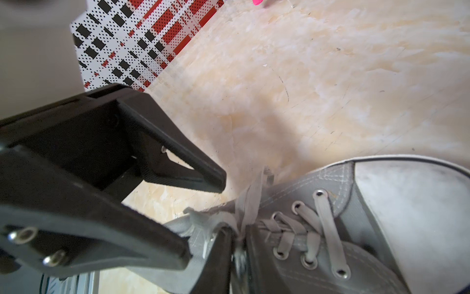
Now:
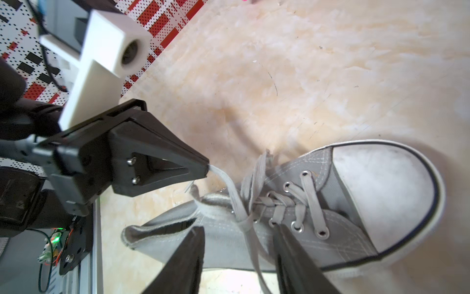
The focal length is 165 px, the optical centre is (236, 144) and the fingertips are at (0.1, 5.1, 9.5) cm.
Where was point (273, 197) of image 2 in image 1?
[280, 220]
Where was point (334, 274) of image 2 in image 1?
out of view
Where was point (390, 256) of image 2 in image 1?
out of view
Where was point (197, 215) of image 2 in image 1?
[190, 233]
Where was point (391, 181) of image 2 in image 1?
[437, 212]
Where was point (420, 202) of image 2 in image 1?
out of view
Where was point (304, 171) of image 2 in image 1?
[318, 190]
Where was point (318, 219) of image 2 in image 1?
[337, 254]
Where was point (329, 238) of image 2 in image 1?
[350, 281]
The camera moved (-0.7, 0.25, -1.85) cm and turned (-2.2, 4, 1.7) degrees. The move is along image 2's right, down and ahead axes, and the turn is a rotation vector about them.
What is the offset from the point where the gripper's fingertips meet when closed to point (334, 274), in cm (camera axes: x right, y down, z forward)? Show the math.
In image 1: out of view, so can't triangulate
Depth by eye ≈ 11.7 cm
Right of the camera ≈ 7.0 cm
Down from the camera ≈ 8.6 cm
Offset = (right, down, depth) − fingertips = (7.0, 8.6, 11.7) − (0.1, 5.1, 9.5) = (6.9, 3.5, 2.2) cm
If I closed now, would that point be between the fingertips? no
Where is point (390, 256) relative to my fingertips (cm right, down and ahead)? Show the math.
In image 1: out of view, so can't triangulate
Depth by eye ≈ 10.4 cm
Right of the camera ≈ 9.8 cm
Down from the camera ≈ 6.6 cm
Offset = (right, down, depth) − fingertips = (9.8, 6.6, 10.4) − (0.1, 5.1, 9.5) = (9.7, 1.5, 0.9) cm
If I closed now, would that point be between the fingertips? no
